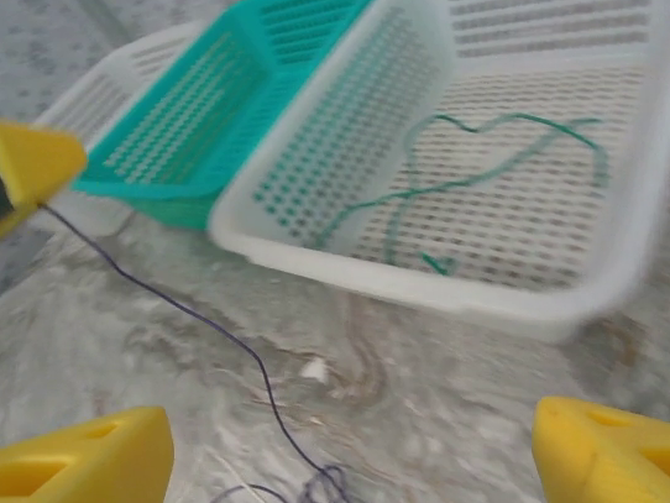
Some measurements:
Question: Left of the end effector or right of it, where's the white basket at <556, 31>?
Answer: Right.

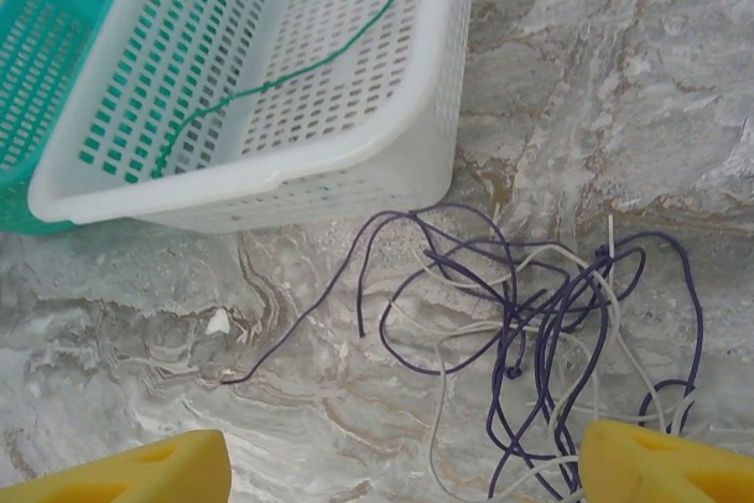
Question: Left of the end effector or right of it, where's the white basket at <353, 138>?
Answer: Left.

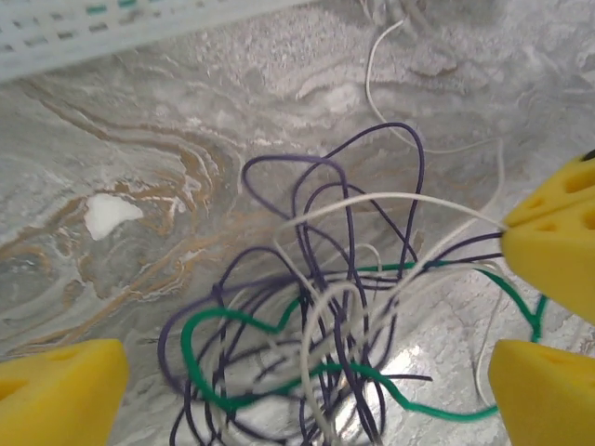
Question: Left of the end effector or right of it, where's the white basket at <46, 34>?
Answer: Left.

